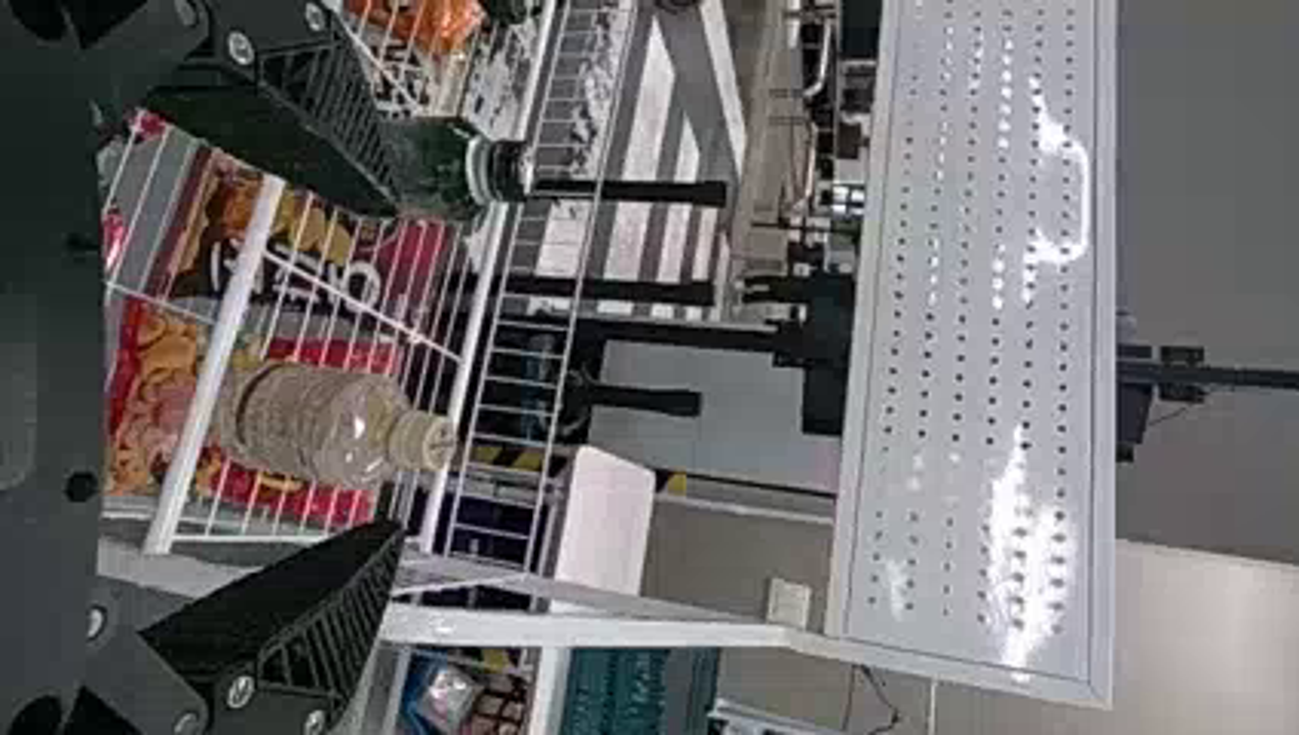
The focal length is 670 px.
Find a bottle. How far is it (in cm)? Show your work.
Position in the image: (323, 424)
Edges: (220, 409), (453, 445)
Size in the image = √((453 − 220)² + (445 − 409)²) = 236 px
Real size ≈ 12.9 cm
Distance = focal length × real size / size in the image = 670 × 12.9 / 236 = 36.6 cm
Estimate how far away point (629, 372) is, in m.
2.43
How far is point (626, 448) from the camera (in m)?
2.37
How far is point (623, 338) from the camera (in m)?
1.62
